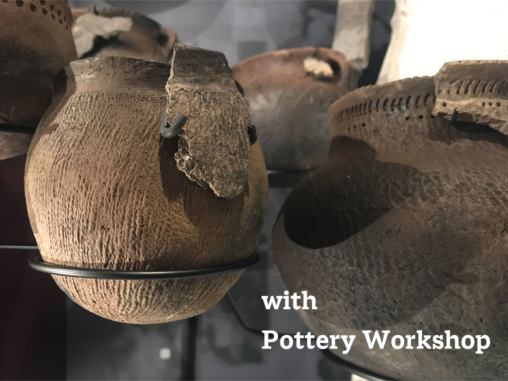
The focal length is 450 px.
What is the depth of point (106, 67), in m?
0.392
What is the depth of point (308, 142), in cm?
66.6
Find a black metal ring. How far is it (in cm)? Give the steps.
Pixel: (138, 275)
Endpoints: (30, 267), (258, 260)
Size in pixels = √((258 − 30)² + (267 − 260)²) = 228 px
Real size ≈ 18.4 cm
Depth = focal length × real size ÷ size in pixels = 450 × 18.4 ÷ 228 = 36.3 cm
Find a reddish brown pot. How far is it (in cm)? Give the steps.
Pixel: (293, 104)
Endpoints: (293, 169), (294, 48)
Size in pixels = √((294 − 293)² + (169 − 48)²) = 121 px
Real size ≈ 18.2 cm
Depth = focal length × real size ÷ size in pixels = 450 × 18.2 ÷ 121 = 67.7 cm
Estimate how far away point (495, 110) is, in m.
0.421
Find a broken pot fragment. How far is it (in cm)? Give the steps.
Pixel: (210, 121)
Endpoints: (191, 46), (226, 197)
Size in pixels = √((226 − 191)² + (197 − 46)²) = 155 px
Real size ≈ 12.8 cm
Depth = focal length × real size ÷ size in pixels = 450 × 12.8 ÷ 155 = 37.2 cm
